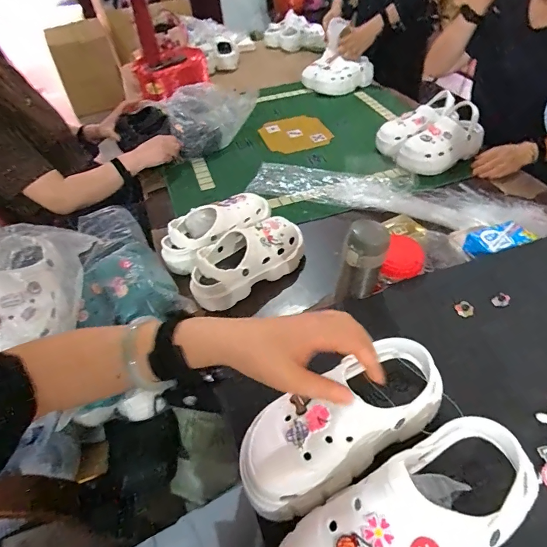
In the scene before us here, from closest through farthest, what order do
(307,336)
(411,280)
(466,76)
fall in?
(307,336) → (411,280) → (466,76)

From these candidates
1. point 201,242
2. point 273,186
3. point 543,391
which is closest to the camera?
point 543,391

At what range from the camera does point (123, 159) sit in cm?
105.6

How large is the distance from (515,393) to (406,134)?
79.2 cm

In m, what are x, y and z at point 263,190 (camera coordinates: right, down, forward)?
(-0.027, -0.222, 1.004)

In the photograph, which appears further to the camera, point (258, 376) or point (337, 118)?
point (337, 118)

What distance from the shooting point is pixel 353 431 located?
371 mm

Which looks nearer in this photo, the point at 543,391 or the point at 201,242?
the point at 543,391

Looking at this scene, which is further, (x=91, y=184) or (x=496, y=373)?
(x=91, y=184)

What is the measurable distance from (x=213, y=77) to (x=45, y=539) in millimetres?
1742

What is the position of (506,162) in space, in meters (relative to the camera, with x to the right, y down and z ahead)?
(0.606, -0.290, 0.982)

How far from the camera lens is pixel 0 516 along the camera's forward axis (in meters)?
0.600

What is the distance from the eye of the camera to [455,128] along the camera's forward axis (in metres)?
0.979

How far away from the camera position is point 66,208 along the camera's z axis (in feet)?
3.413

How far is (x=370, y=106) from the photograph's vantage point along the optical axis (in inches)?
52.08

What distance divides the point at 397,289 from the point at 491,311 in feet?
0.457

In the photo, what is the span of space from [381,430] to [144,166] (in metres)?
0.979

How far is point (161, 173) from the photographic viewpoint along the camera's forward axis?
1074 millimetres

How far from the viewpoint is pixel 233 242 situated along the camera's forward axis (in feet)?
2.560

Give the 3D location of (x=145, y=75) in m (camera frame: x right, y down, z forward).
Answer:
(-0.488, -0.753, 1.436)

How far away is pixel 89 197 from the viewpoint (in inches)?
41.07

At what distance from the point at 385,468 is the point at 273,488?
108 millimetres

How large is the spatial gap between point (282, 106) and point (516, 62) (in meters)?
0.741
